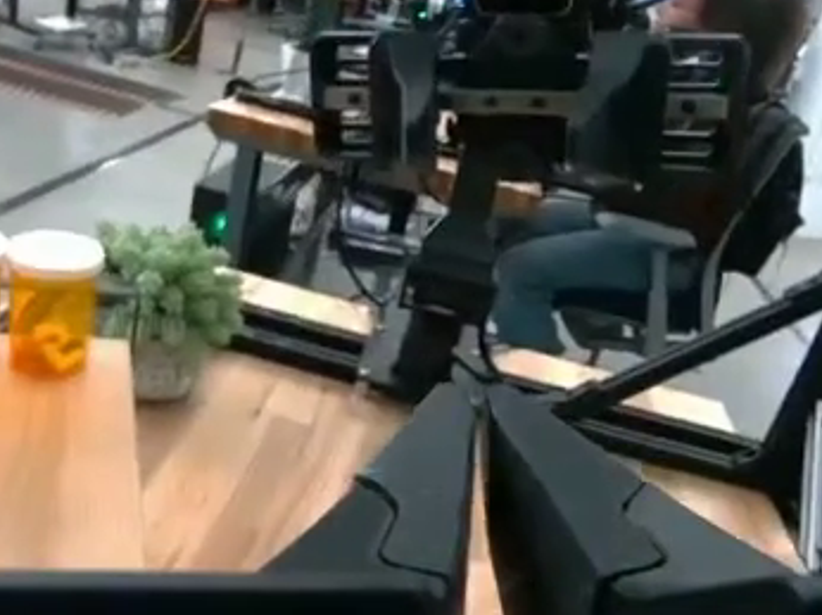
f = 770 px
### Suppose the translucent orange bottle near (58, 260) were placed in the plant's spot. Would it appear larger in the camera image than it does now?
no

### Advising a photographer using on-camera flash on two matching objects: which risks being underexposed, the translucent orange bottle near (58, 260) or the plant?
the plant

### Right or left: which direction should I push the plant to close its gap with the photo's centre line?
right

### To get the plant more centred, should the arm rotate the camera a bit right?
no

